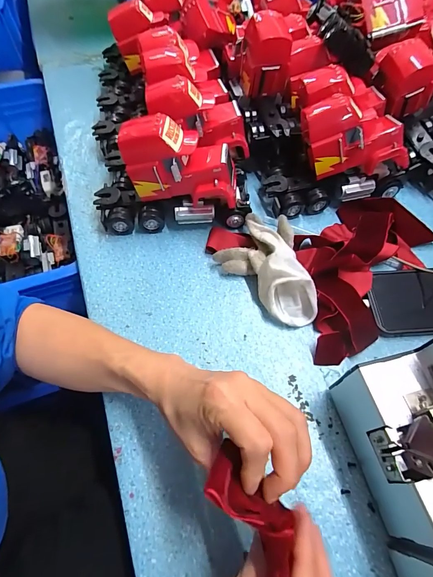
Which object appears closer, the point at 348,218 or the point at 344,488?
the point at 344,488

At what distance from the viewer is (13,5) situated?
3.327 feet

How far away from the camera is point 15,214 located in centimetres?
57.6

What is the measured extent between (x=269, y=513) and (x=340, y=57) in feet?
1.737

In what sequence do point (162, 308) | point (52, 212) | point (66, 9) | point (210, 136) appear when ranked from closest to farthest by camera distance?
point (162, 308)
point (210, 136)
point (52, 212)
point (66, 9)

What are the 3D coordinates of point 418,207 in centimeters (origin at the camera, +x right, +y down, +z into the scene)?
(29.2, -11.7, 45.9)

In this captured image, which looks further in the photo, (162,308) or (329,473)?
(162,308)

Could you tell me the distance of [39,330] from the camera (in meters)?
0.308

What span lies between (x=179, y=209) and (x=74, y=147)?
0.769 feet

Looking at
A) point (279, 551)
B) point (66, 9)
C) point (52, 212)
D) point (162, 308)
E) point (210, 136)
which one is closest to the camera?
point (279, 551)

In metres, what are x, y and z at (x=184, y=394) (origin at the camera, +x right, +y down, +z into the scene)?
(-0.022, 0.076, 0.228)

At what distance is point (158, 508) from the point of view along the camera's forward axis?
27.3 centimetres

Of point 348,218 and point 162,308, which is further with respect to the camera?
point 348,218

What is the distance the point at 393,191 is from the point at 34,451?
1.907ft

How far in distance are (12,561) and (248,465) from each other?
0.966ft

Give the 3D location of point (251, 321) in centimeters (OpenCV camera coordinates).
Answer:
(4.0, 3.8, 36.3)

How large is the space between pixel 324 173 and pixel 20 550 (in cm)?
53.5

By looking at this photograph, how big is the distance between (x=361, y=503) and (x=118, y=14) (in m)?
0.687

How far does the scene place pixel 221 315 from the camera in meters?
0.368

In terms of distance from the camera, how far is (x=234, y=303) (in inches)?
14.78

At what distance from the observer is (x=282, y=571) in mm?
181

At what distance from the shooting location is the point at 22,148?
67.0 centimetres

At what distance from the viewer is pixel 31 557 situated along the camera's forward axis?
315 mm
